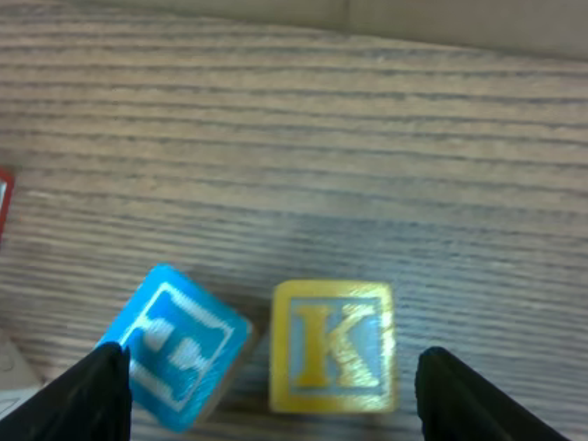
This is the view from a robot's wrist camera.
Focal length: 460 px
A crop window starts centred on the image; to move it farther from the blue-bordered cube at x=186, y=336, should it slide right or left?
Answer: right
If the gripper were directly over the blue-bordered cube at x=186, y=336 but should be over the yellow cube at x=333, y=364, which way should it shift to correct the error, left or right?
Answer: right
